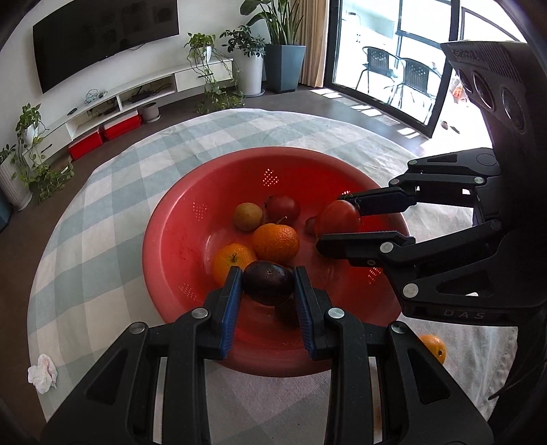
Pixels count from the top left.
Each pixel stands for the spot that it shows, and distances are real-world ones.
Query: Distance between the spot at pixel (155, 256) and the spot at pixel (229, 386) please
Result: about 0.107 meters
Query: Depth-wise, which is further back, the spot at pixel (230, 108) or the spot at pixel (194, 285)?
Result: the spot at pixel (230, 108)
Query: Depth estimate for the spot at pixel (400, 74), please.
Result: about 1.507 meters
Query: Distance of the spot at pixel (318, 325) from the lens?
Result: about 0.074 meters
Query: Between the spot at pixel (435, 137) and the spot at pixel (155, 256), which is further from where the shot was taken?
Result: the spot at pixel (435, 137)
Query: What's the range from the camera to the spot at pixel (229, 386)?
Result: about 0.115 meters
